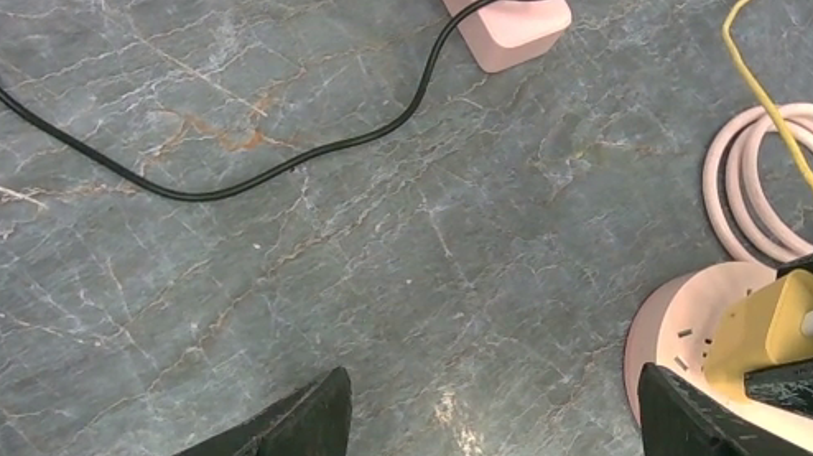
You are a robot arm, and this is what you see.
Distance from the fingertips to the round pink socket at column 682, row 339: 16 cm.
